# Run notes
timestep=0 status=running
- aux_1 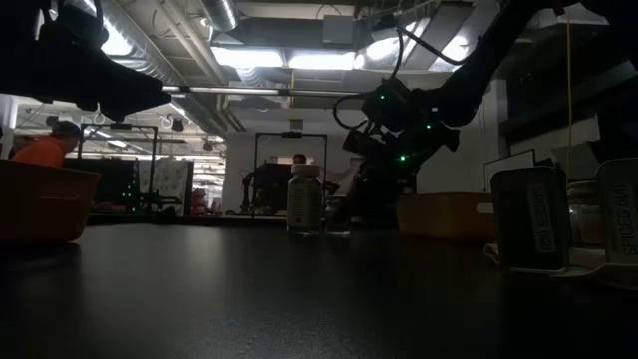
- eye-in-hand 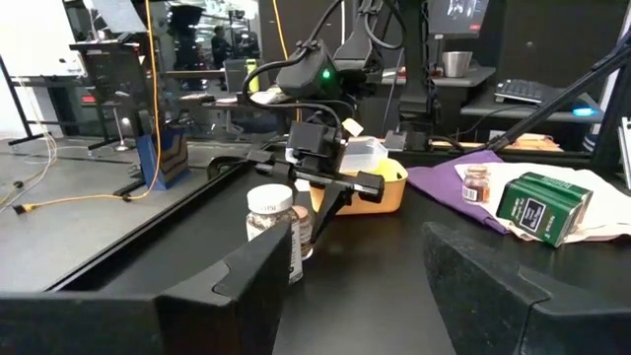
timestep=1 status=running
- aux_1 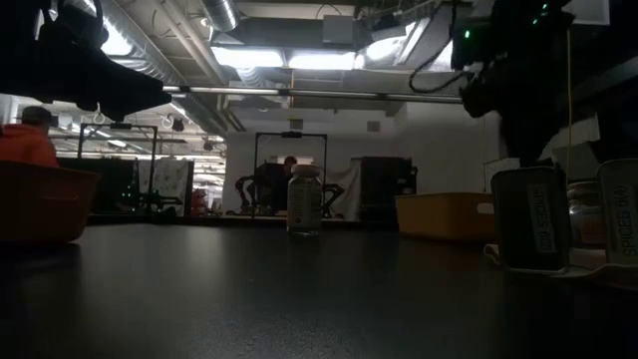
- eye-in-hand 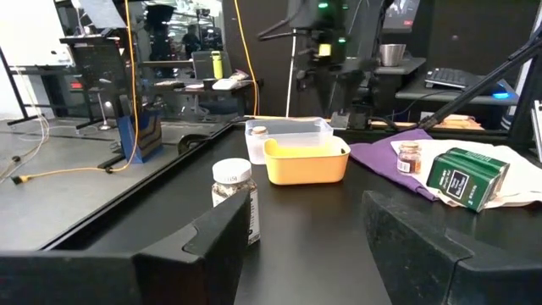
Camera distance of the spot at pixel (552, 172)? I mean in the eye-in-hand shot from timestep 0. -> approximately 0.60 m
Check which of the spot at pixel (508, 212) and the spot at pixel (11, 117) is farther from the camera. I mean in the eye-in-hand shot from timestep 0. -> the spot at pixel (11, 117)
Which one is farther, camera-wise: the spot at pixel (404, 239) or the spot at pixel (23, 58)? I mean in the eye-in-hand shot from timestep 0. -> the spot at pixel (23, 58)
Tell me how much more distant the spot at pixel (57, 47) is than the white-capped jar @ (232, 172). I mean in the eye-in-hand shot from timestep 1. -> approximately 3.27 m
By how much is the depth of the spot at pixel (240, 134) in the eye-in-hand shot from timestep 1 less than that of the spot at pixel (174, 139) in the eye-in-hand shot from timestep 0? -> 2.15 m
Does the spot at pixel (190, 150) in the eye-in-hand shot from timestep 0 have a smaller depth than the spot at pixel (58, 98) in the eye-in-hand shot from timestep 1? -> yep
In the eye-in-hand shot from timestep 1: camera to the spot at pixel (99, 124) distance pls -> approximately 4.06 m
